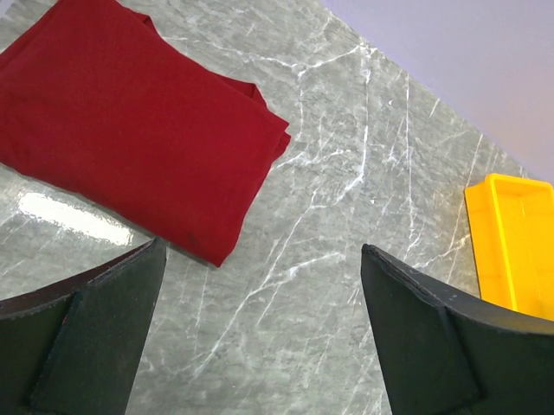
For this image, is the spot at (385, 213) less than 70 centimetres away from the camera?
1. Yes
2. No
1. Yes
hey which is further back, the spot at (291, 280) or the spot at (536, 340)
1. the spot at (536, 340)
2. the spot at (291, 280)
2. the spot at (291, 280)
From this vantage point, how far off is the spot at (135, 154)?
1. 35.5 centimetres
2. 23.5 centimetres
1. 35.5 centimetres
